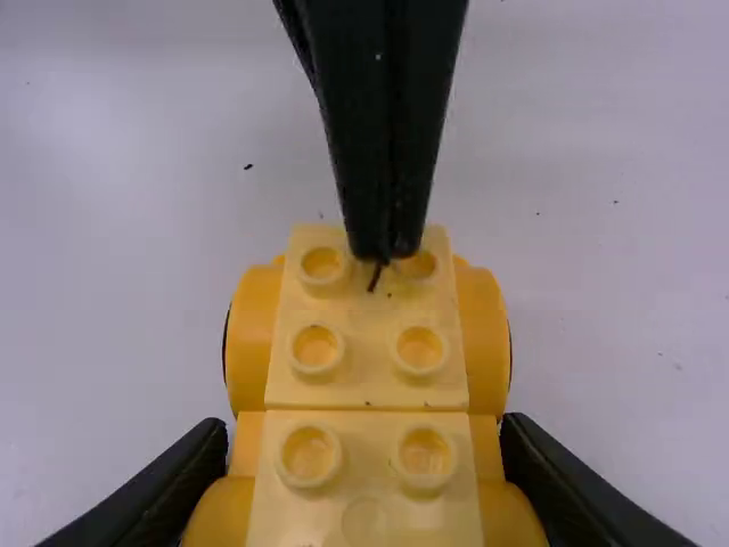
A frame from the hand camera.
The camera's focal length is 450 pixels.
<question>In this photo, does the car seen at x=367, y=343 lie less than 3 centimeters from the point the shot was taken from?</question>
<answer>No.</answer>
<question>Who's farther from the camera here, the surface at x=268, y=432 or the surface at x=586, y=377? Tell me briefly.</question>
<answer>The surface at x=586, y=377 sits farther back.</answer>
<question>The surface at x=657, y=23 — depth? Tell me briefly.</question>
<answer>22.5 centimeters or so.</answer>
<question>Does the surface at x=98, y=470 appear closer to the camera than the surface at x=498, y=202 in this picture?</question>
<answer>Yes.</answer>
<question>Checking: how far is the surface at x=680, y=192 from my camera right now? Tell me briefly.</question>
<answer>I'd estimate 15.3 centimeters.</answer>
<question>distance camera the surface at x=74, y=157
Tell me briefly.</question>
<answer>Roughly 16.8 centimeters.</answer>
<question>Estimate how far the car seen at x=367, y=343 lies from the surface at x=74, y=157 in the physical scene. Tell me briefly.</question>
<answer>Just about 15.7 centimeters.</answer>
